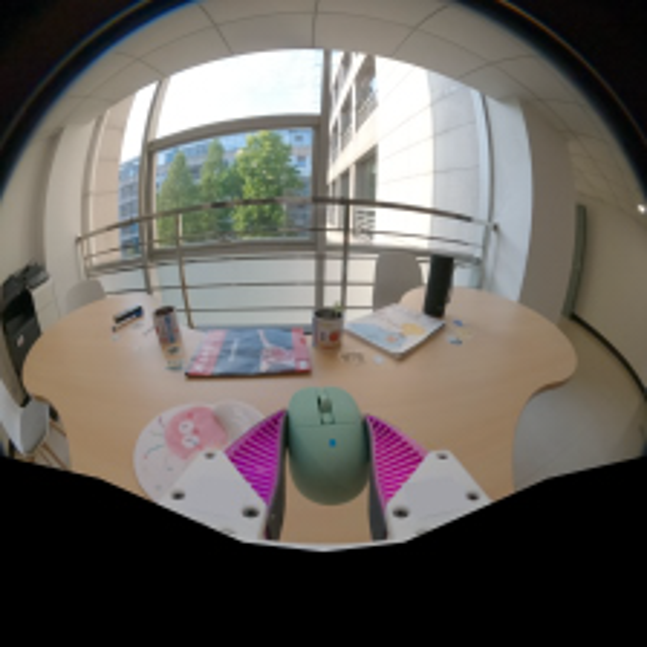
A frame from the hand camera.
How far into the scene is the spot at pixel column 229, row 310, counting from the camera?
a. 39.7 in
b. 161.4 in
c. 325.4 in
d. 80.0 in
d. 80.0 in
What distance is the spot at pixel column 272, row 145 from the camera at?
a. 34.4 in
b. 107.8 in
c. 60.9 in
c. 60.9 in
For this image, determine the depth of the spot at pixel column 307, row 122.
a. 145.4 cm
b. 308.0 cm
a. 145.4 cm
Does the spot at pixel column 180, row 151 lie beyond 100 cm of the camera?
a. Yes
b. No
a. Yes
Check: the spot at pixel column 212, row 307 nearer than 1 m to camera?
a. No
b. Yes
a. No
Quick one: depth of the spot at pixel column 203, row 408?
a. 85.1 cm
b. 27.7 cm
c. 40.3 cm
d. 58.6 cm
c. 40.3 cm
